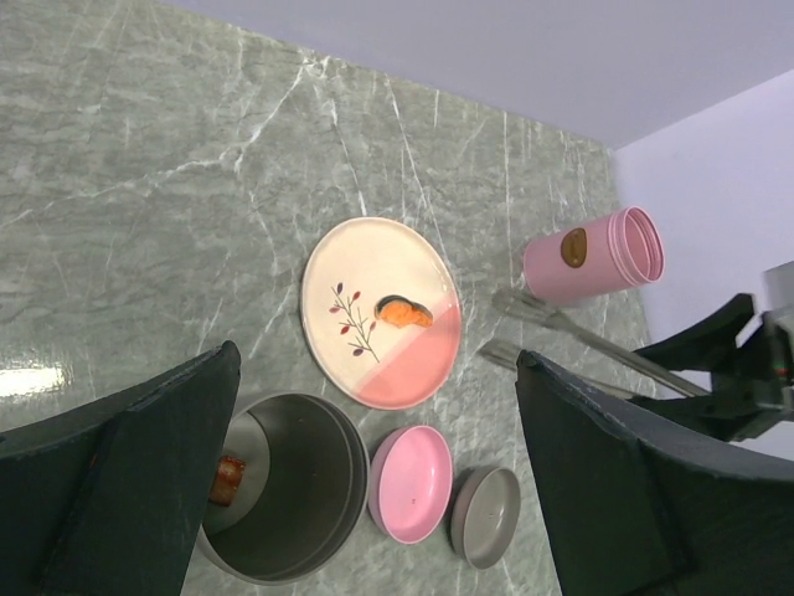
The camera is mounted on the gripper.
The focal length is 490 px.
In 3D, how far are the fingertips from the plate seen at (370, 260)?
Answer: approx. 15.2 in
